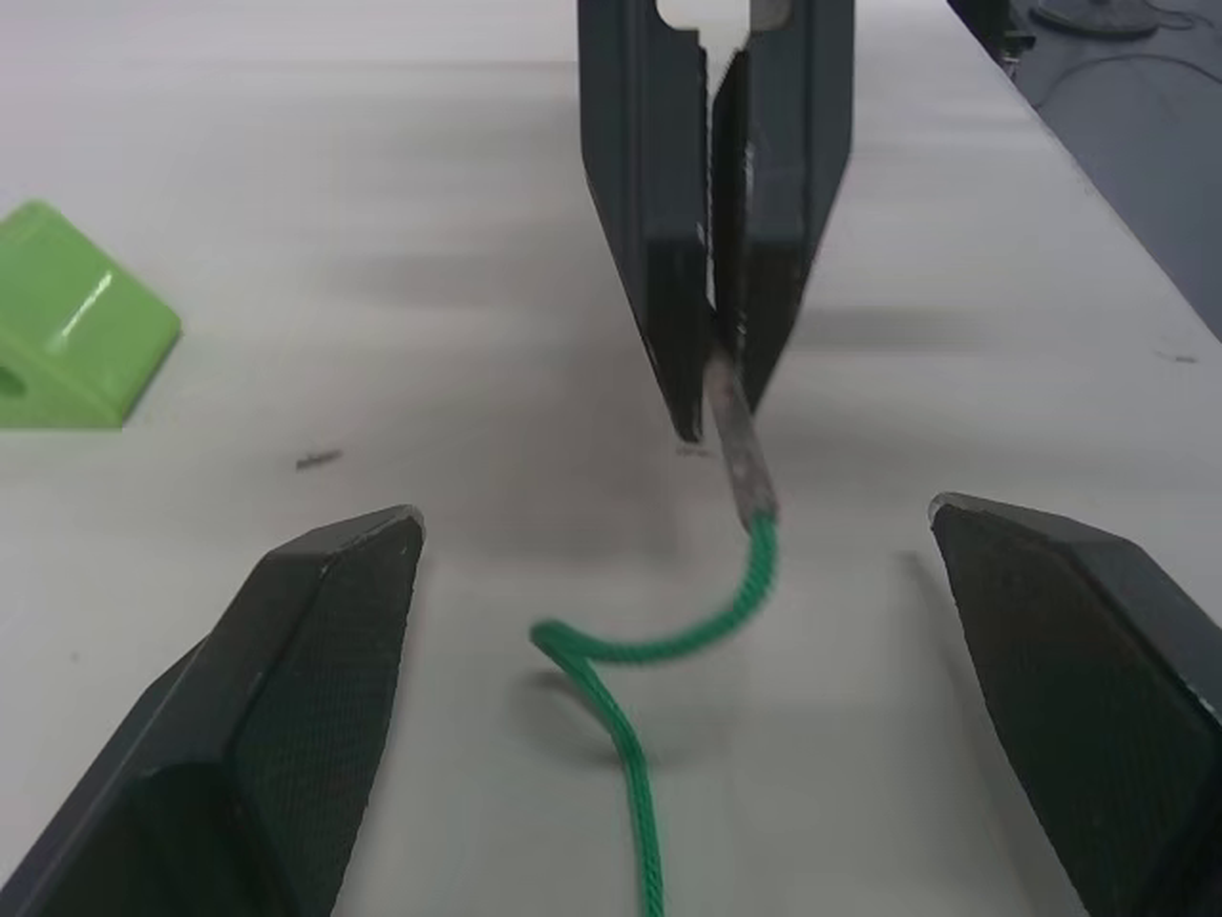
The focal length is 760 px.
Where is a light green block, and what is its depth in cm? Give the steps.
Pixel: (86, 335)
Edge pixels: (90, 243), (90, 426)
Span in the image = 426 - 243 = 183 px
True span ≈ 3.4 cm
Distance = focal length * true span / span in the image = 760 * 3.4 / 183 = 14.1 cm
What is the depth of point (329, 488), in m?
0.12
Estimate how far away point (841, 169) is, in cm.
8.8
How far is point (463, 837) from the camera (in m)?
0.08
